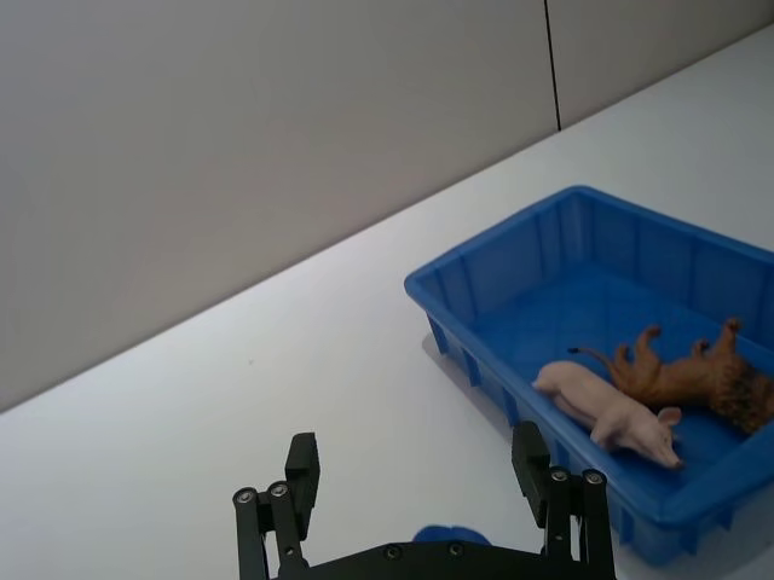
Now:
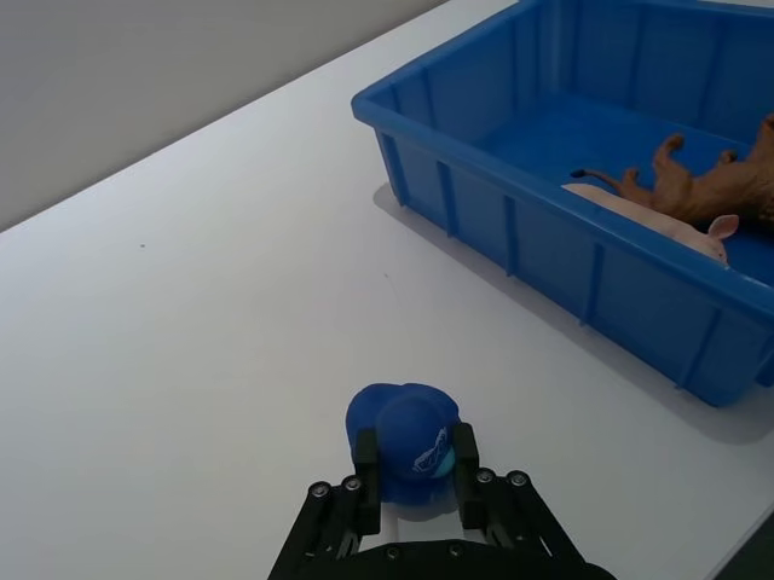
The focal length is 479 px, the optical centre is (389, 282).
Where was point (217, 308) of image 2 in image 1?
[296, 425]
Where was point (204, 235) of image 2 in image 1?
[293, 360]
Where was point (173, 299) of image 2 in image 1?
[266, 412]
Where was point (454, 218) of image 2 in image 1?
[475, 375]
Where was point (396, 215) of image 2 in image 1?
[436, 360]
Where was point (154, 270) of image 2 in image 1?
[254, 385]
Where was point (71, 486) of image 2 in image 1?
[185, 552]
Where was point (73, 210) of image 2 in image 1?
[201, 325]
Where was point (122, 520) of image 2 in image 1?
out of view
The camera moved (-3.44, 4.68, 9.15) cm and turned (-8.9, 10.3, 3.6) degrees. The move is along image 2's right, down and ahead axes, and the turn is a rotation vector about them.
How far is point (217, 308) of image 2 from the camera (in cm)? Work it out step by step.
Match in image 1: (296, 425)
Lens distortion: small
Without the rotation = (296, 425) rotated by (8.9, -10.3, -3.6) degrees = (215, 360)
Disparity in y = 360 - 308 = 52 px
Pixels from centre = 360 - 282 = 78 px
Depth = (focal length * move down - pixels from centre * move ahead) / disparity = (479 * 4.68 - 78 * 9.15) / 52 = (2241.72 - 713.7) / 52 = 1528.02 / 52 = 29.4 cm
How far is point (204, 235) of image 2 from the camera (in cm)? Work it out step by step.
Match in image 1: (293, 360)
Lens distortion: small
Without the rotation = (293, 360) rotated by (8.9, -10.3, -3.6) degrees = (204, 296)
Disparity in y = 296 - 235 = 61 px
Pixels from centre = 296 - 282 = 14 px
Depth = (focal length * move down - pixels from centre * move ahead) / disparity = (479 * 4.68 - 14 * 9.15) / 61 = (2241.72 - 128.1) / 61 = 2113.62 / 61 = 34.6 cm
